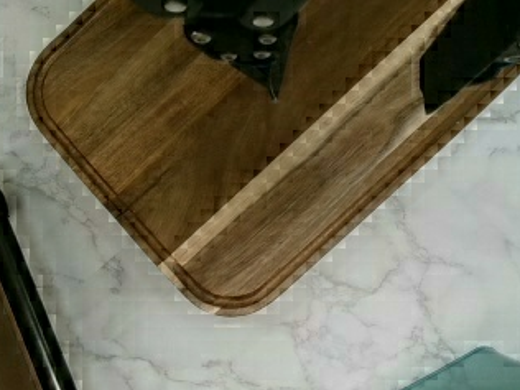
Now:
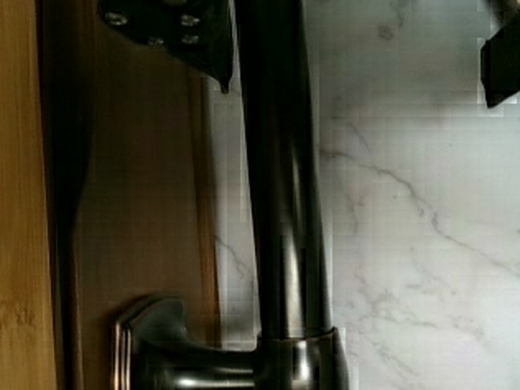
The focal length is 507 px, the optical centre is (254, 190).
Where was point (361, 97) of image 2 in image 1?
[114, 325]
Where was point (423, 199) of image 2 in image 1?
[158, 365]
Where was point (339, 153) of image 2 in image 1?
[113, 356]
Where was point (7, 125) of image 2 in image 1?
out of view
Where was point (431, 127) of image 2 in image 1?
[150, 329]
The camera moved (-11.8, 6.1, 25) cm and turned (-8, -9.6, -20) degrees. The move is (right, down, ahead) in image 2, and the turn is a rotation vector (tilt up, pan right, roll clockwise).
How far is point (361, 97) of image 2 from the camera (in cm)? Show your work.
Same point in image 1: (114, 325)
Lens distortion: small
With the camera's turn undone = (114, 325) rotated by (8, 9.6, 20) degrees = (179, 211)
Disparity in x = 179 − 361 = -182 px
Pixels from centre = 179 − 254 = -75 px
Depth = (focal length × move right − pixels from centre × move ahead) / disparity = (507 × (-11.8) − (-75) × 25) / (-182) = (-5982.6 − (-1875)) / (-182) = -4107.6 / (-182) = 22.6 cm
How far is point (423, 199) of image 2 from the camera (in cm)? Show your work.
Same point in image 1: (158, 365)
Lens distortion: small
With the camera's turn undone = (158, 365) rotated by (8, 9.6, 20) degrees = (205, 261)
Disparity in x = 205 − 423 = -218 px
Pixels from centre = 205 − 254 = -49 px
Depth = (focal length × move right − pixels from centre × move ahead) / disparity = (507 × (-11.8) − (-49) × 25) / (-218) = (-5982.6 − (-1225)) / (-218) = -4757.6 / (-218) = 21.8 cm
